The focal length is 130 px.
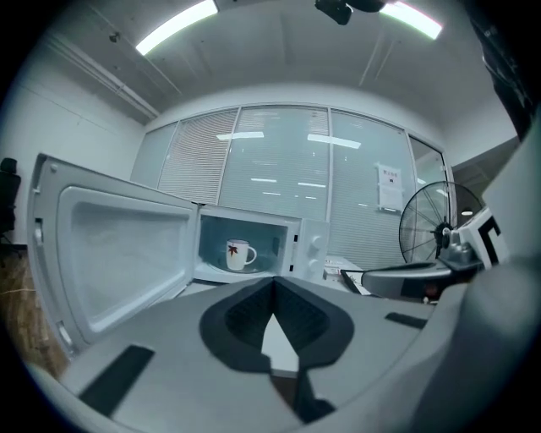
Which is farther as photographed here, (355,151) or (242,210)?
(355,151)

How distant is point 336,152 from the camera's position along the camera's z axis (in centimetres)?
112.0

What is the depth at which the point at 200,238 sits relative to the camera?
1.285 feet

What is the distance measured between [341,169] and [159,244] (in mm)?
1370

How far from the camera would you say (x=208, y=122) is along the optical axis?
139.6 centimetres

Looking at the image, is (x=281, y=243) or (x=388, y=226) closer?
(x=281, y=243)

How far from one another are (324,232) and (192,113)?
2361 millimetres

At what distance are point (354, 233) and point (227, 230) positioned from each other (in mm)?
1078

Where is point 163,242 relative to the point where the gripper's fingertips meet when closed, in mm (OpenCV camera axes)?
(-235, 3, 110)

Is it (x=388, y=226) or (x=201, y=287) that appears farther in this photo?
(x=388, y=226)

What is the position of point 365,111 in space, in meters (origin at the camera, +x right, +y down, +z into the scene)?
(1.166, -1.293, 1.086)

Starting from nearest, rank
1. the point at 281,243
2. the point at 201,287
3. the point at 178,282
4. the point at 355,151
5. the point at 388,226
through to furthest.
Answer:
the point at 178,282, the point at 201,287, the point at 281,243, the point at 388,226, the point at 355,151

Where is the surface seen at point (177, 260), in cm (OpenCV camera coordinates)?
(-23.8, 11.4, 27.1)

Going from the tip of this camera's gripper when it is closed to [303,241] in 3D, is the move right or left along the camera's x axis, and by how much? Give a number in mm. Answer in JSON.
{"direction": "right", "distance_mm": 97}

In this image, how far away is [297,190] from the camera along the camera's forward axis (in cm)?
114.4

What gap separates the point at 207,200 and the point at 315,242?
4.054 ft

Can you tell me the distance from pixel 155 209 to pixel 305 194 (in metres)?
1.097

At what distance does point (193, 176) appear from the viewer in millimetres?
1337

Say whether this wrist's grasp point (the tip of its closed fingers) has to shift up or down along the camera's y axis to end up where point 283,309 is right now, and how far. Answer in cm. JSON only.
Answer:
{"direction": "down", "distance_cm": 2.3}

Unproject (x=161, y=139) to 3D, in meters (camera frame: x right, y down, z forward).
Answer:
(-1.813, -1.254, 1.527)

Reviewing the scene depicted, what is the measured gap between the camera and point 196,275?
345 millimetres

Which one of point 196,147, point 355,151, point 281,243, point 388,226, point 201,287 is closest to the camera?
point 201,287

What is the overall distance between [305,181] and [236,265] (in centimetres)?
98.7

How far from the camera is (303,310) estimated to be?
2.78 inches

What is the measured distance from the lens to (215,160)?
4.289ft

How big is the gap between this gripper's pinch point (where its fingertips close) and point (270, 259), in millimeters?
458

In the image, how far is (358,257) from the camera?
1.019m
